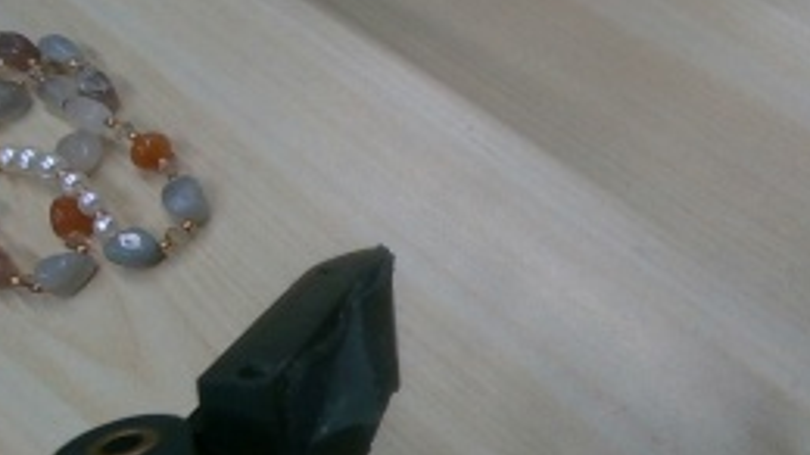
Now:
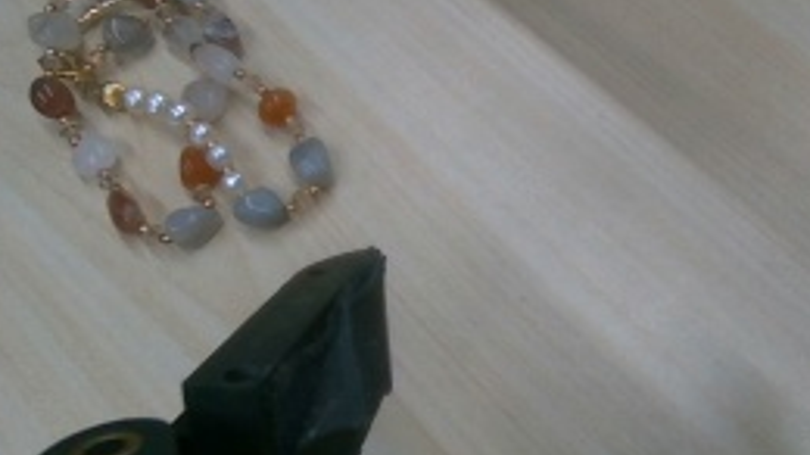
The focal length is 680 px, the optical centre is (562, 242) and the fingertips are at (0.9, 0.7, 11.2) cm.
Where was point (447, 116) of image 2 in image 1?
[321, 144]
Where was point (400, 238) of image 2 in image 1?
[277, 263]
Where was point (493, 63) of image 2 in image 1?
[366, 90]
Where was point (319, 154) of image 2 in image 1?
[191, 190]
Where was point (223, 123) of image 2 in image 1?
[100, 172]
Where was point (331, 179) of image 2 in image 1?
[207, 214]
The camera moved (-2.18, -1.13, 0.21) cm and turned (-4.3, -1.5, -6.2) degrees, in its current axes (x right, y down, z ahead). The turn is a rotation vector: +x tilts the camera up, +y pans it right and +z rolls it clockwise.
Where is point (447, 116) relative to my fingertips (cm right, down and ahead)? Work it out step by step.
Same point in image 1: (321, 144)
Lens distortion: small
Corrected for the turn = (321, 144) rotated by (4.3, 1.5, 6.2) degrees = (352, 68)
Parallax in x = 352 − 447 = -95 px
Pixels from centre = 352 − 562 = -210 px
Depth = (focal length × move right − pixels from centre × move ahead) / parallax = (680 × (-2.18) − (-210) × 0.21) / (-95) = (-1482.4 − (-44.1)) / (-95) = -1438.3 / (-95) = 15.1 cm
Right of the camera = (x − centre x) × depth / focal length = (447 − 562) × 15.1 / 680 = -2.6 cm
Down from the camera = (y − centre y) × depth / focal length = (116 − 242) × 15.1 / 680 = -2.8 cm
Offset = (right, down, depth) − fingertips = (-2.6, -2.8, 15.1) − (0.9, 0.7, 11.2) = (-3.5, -3.5, 3.9) cm
Between the fingers? no
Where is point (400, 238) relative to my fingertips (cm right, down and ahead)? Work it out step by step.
Same point in image 1: (277, 263)
Lens distortion: small
Corrected for the turn = (277, 263) rotated by (4.3, 1.5, 6.2) degrees = (299, 182)
Parallax in x = 299 − 400 = -101 px
Pixels from centre = 299 − 562 = -263 px
Depth = (focal length × move right − pixels from centre × move ahead) / parallax = (680 × (-2.18) − (-263) × 0.21) / (-101) = (-1482.4 − (-55.23)) / (-101) = -1427.17 / (-101) = 14.1 cm
Right of the camera = (x − centre x) × depth / focal length = (400 − 562) × 14.1 / 680 = -3.4 cm
Down from the camera = (y − centre y) × depth / focal length = (238 − 242) × 14.1 / 680 = -0.1 cm
Offset = (right, down, depth) − fingertips = (-3.4, -0.1, 14.1) − (0.9, 0.7, 11.2) = (-4.3, -0.8, 2.9) cm
Between the fingers? no
